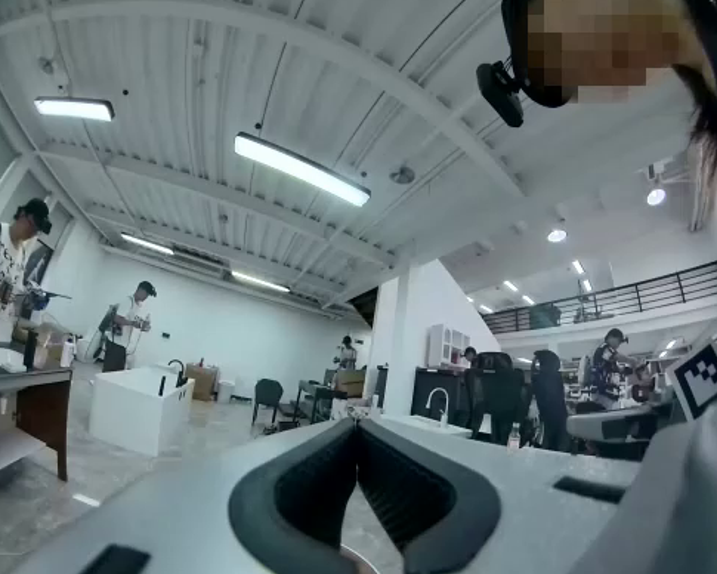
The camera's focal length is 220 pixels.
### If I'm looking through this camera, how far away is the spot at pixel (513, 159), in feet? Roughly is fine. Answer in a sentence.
The distance from the camera to the spot at pixel (513, 159) is 5 feet.

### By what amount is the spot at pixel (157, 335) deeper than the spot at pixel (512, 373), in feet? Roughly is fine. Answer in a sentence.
The spot at pixel (157, 335) sits deeper in the scene than the spot at pixel (512, 373), by 6 feet.

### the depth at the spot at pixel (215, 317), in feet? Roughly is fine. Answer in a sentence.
Measured from the camera, the spot at pixel (215, 317) is 13 feet away.

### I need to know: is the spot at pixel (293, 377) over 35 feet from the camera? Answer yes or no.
No.

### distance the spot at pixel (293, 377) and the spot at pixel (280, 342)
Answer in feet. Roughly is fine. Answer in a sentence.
The straight-line distance between the spot at pixel (293, 377) and the spot at pixel (280, 342) is 3 feet.

